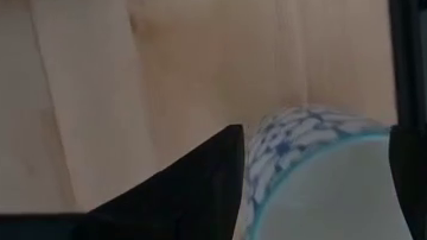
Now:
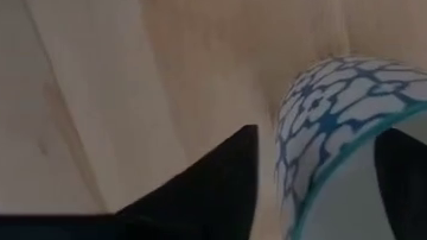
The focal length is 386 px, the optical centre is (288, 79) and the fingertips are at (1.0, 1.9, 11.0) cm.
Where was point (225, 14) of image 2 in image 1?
[206, 61]
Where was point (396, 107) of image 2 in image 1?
[331, 137]
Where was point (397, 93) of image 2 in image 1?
[334, 128]
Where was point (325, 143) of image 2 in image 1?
[280, 165]
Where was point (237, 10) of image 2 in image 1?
[216, 58]
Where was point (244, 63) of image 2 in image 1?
[217, 101]
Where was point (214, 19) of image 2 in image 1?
[196, 65]
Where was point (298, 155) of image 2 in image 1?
[258, 172]
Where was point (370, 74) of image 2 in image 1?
[318, 115]
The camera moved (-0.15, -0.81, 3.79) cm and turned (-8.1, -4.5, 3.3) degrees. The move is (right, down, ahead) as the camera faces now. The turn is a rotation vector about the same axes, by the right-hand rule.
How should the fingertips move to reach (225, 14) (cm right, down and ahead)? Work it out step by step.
Match in image 1: (206, 61)
Lens distortion: small
Without the rotation = (206, 61) rotated by (8.1, 4.5, -3.3) degrees = (234, 10)
Parallax in x = 234 - 225 = 9 px, too small to triangulate
Estimated depth ~ 18.3 cm
Right of the camera = (x - centre x) * depth / focal length = (225 - 288) * 18.3 / 386 = -3.0 cm
Down from the camera = (y - centre y) * depth / focal length = (14 - 79) * 18.3 / 386 = -3.1 cm
Offset = (right, down, depth) - fingertips = (-3.0, -3.1, 18.3) - (1.0, 1.9, 11.0) = (-4.0, -5.0, 7.3) cm
Between the fingers? no
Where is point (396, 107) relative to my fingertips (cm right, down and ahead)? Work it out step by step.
Match in image 1: (331, 137)
Lens distortion: small
Without the rotation = (331, 137) rotated by (8.1, 4.5, -3.3) degrees = (363, 79)
Parallax in x = 363 - 396 = -33 px
Pixels from centre = 363 - 288 = 75 px
Depth = (focal length * move right - pixels from centre * move ahead) / parallax = (386 * (-0.15) - 75 * 3.79) / (-33) = (-57.9 - 284.25) / (-33) = -342.15 / (-33) = 10.4 cm
Right of the camera = (x - centre x) * depth / focal length = (396 - 288) * 10.4 / 386 = 2.9 cm
Down from the camera = (y - centre y) * depth / focal length = (107 - 79) * 10.4 / 386 = 0.8 cm
Offset = (right, down, depth) - fingertips = (2.9, 0.8, 10.4) - (1.0, 1.9, 11.0) = (1.9, -1.1, -0.6) cm
Between the fingers? maybe
